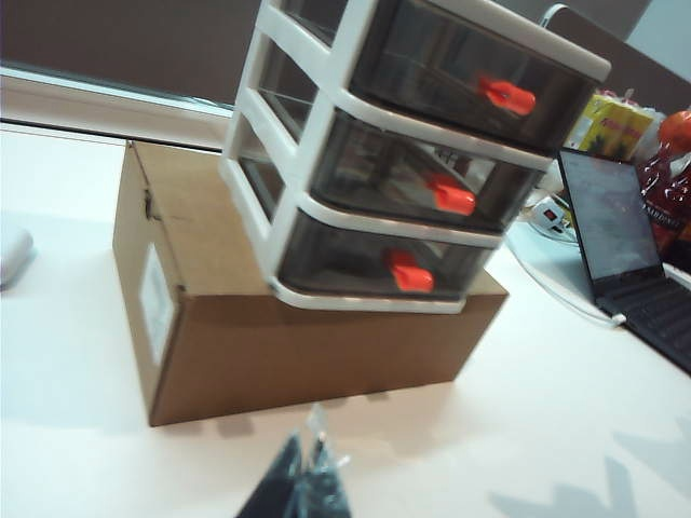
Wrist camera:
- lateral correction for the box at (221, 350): left
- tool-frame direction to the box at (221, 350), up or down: down
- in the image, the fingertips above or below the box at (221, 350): below
